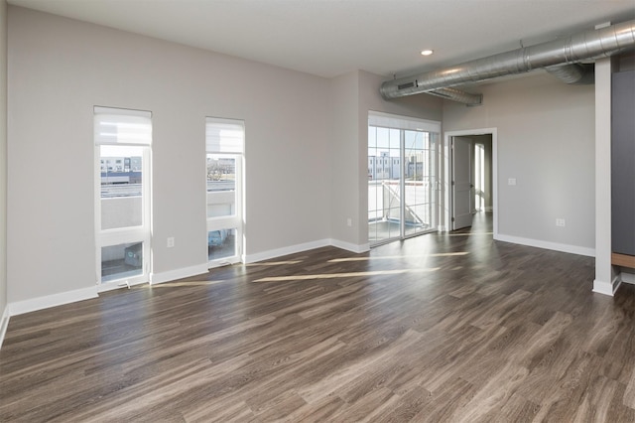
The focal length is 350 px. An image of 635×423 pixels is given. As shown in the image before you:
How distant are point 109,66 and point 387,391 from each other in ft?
13.4

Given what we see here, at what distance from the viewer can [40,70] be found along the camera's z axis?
11.0 ft

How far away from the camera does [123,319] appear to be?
3.22 metres

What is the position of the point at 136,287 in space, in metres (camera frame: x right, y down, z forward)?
(-2.09, 0.87, 4.06)

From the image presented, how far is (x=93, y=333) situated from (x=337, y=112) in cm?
450

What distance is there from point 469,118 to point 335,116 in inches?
108

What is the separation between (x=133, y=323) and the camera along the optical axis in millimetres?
3131

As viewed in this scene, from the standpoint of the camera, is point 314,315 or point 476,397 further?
point 314,315

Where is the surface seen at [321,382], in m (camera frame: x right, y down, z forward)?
(0.03, 1.09, 2.23)

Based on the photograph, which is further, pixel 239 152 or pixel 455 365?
pixel 239 152

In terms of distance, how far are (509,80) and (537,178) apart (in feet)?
5.73

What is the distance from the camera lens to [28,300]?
11.1 feet

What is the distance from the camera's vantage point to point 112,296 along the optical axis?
3777mm

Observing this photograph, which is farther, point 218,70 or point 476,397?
point 218,70

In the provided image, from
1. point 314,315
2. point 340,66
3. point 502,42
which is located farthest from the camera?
point 340,66

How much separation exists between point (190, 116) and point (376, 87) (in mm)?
2970

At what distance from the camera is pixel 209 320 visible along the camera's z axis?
3.17 metres

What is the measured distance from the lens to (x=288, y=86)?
5.37 metres

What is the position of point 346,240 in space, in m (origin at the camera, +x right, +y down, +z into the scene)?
(0.49, 0.49, 5.85)

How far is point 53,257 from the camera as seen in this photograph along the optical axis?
352cm

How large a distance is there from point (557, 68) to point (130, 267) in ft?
18.3

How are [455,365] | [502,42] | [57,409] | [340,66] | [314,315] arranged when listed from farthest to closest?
[340,66] > [502,42] > [314,315] > [455,365] > [57,409]

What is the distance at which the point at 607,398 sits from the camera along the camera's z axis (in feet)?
6.70
